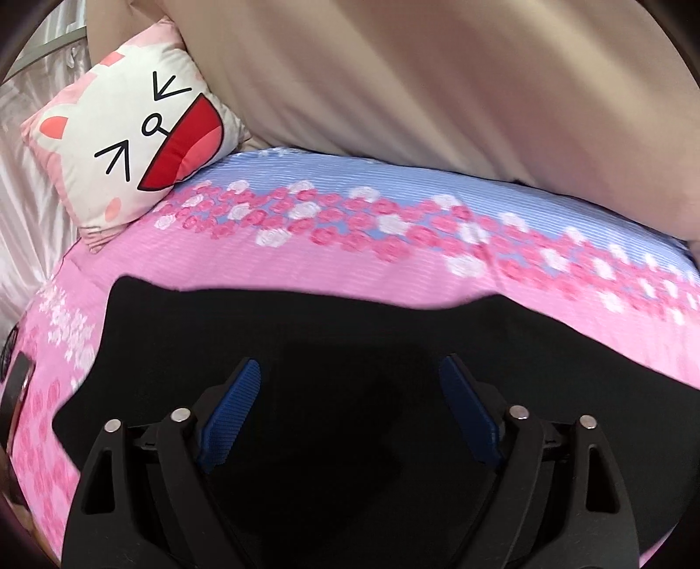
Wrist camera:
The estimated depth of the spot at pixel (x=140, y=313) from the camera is 157mm.
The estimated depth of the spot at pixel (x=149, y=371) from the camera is 134mm.
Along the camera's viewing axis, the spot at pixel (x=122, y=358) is 138mm out.
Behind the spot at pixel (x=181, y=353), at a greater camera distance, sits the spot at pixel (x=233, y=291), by 28mm.
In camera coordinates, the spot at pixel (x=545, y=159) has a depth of 245mm.
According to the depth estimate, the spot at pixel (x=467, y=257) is 231mm from the camera.
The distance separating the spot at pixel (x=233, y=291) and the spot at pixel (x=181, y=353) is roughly 55mm.
